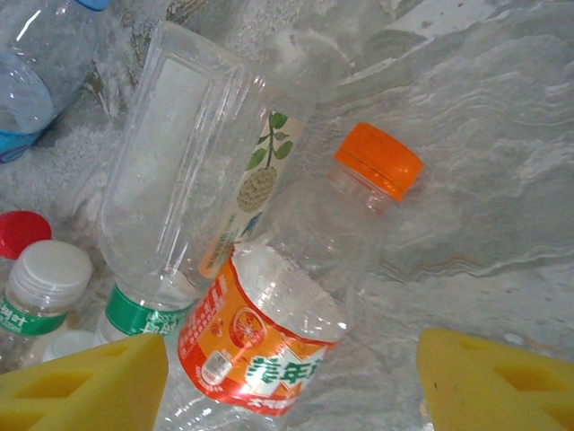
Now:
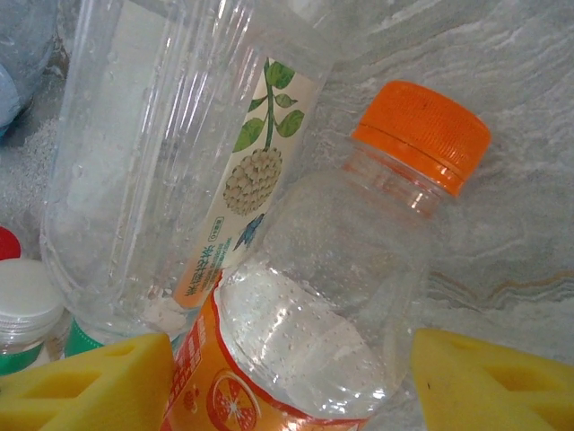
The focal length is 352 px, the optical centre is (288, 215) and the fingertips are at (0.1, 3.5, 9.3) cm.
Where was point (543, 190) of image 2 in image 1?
[444, 201]
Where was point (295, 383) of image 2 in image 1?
[288, 316]
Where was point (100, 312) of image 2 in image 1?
[144, 277]
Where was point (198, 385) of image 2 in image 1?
[222, 318]
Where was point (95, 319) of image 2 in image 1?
[138, 283]
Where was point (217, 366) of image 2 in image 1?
[237, 305]
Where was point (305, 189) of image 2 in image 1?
[300, 189]
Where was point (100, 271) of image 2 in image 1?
[147, 248]
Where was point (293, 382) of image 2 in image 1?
[287, 315]
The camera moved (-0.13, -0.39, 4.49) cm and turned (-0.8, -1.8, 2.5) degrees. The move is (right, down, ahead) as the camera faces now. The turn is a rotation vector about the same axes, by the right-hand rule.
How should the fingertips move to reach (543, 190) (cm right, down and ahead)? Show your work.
Same point in image 1: (444, 201)
Lens distortion: small
With the camera's turn undone = (444, 201) rotated by (0.8, 1.8, -2.5) degrees = (457, 189)
Shift in x = 457 - 543 = -86 px
Pixels from centre = 457 - 288 = 169 px
Depth = (focal length × move right - pixels from centre × move ahead) / shift = (352 × (-0.13) - 169 × 4.49) / (-86) = (-45.76 - 758.81) / (-86) = -804.57 / (-86) = 9.4 cm
Right of the camera = (x - centre x) × depth / focal length = (543 - 288) × 9.4 / 352 = 6.8 cm
Down from the camera = (y - centre y) × depth / focal length = (190 - 215) × 9.4 / 352 = -0.7 cm
From the fingertips = (right, down, depth) - fingertips = (6.8, -0.7, 9.4) - (0.1, 3.5, 9.3) = (6.7, -4.2, 0.1) cm
If I closed now, would that point be between the fingertips? no
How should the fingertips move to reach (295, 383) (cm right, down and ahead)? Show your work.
Same point in image 1: (288, 316)
Lens distortion: small
With the camera's turn undone = (288, 316) rotated by (0.8, 1.8, -2.5) degrees = (303, 310)
Shift in y = 310 - 383 = -73 px
Pixels from centre = 310 - 215 = 95 px
Depth = (focal length × move down - pixels from centre × move ahead) / shift = (352 × (-0.39) - 95 × 4.49) / (-73) = (-137.28 - 426.55) / (-73) = -563.83 / (-73) = 7.7 cm
Right of the camera = (x - centre x) × depth / focal length = (295 - 288) × 7.7 / 352 = 0.2 cm
Down from the camera = (y - centre y) × depth / focal length = (383 - 215) × 7.7 / 352 = 3.7 cm
From the fingertips = (right, down, depth) - fingertips = (0.2, 3.7, 7.7) - (0.1, 3.5, 9.3) = (0.1, 0.2, -1.6) cm
If I closed now, would that point be between the fingertips? yes
